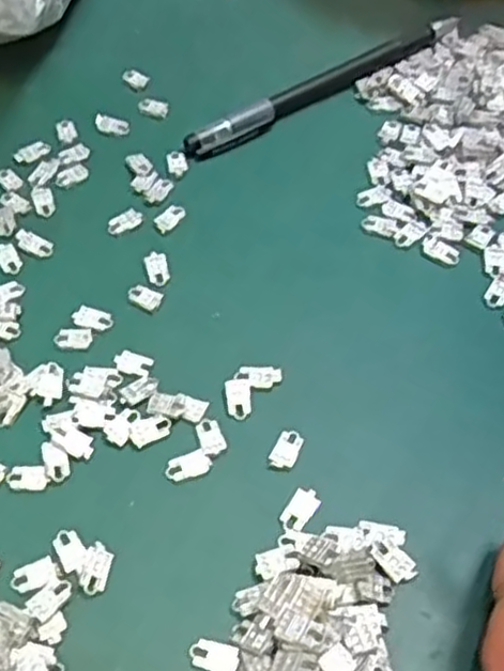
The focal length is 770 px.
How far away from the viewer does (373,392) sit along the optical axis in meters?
0.282

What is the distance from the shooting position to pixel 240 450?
266mm

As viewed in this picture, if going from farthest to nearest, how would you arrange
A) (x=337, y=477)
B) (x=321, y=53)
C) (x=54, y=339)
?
(x=321, y=53)
(x=54, y=339)
(x=337, y=477)

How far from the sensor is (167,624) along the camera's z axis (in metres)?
0.231

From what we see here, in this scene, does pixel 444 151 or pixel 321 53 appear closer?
pixel 444 151

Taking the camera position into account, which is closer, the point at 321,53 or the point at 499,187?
the point at 499,187

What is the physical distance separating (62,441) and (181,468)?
0.043 metres

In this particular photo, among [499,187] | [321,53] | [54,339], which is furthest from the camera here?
[321,53]

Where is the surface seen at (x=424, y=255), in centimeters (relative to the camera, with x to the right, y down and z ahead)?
(6.9, -3.2, 32.1)

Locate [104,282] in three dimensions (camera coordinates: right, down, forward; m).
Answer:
(-0.060, -0.021, 0.307)

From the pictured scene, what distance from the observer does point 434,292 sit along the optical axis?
0.312 meters

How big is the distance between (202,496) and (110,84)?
22.2cm

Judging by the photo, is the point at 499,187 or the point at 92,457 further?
the point at 499,187

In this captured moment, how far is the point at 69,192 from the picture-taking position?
1.106ft

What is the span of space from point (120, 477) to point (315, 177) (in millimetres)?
163

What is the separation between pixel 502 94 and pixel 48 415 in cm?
25.3

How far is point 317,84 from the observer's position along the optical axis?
15.02 inches

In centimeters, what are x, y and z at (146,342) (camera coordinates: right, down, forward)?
(-4.1, 0.3, 29.1)

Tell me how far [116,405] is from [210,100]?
6.65 inches

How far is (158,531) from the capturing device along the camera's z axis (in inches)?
9.80

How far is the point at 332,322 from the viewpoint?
301 millimetres

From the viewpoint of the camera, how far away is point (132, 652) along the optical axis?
0.226 meters

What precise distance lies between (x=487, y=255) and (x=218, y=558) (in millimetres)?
167
